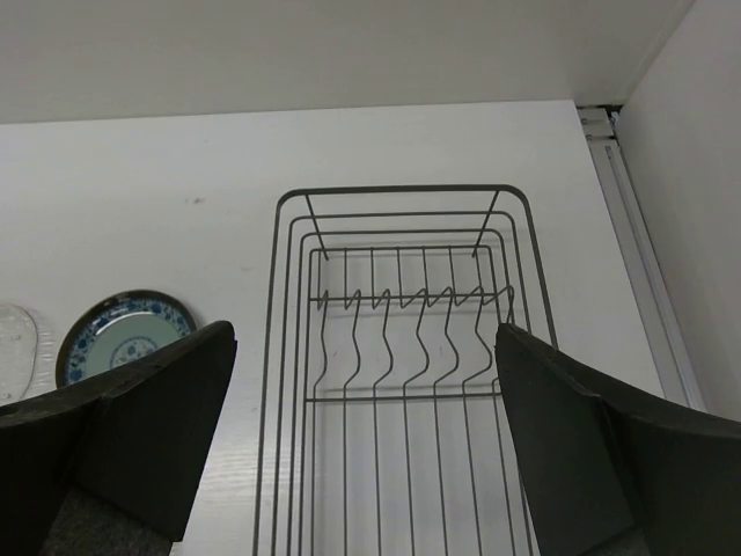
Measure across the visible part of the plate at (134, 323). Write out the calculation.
True size ≈ 13.7 cm
Opposite edges: (59, 354), (182, 304)
Size in the image = √((182 − 59)² + (354 − 304)²) = 133 px
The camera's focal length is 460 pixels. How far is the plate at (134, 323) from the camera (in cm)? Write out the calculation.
Depth = focal length × true size / size in the image = 460 × 13.7 / 133 = 47.4 cm
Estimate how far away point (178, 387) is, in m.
0.109
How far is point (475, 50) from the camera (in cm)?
56.1
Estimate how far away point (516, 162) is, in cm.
60.3
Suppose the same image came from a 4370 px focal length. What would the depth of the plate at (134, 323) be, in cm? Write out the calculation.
Depth = focal length × true size / size in the image = 4370 × 13.7 / 133 = 450.1 cm
